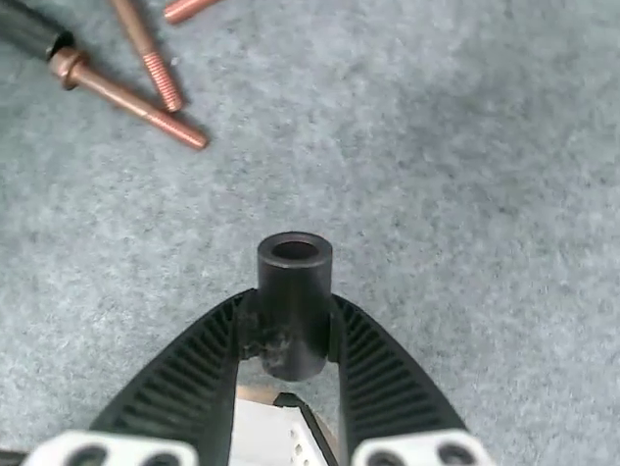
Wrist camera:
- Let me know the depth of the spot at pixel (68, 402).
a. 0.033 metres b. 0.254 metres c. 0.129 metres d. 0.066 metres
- b
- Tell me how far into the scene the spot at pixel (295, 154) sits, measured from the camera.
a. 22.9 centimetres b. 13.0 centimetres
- a
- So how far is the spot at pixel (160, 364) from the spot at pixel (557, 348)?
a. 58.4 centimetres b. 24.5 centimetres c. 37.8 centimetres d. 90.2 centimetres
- b
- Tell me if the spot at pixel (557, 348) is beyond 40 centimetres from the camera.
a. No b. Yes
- a
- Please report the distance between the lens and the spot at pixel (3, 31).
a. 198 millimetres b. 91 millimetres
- a
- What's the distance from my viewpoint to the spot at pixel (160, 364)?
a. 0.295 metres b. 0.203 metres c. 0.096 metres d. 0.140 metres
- c
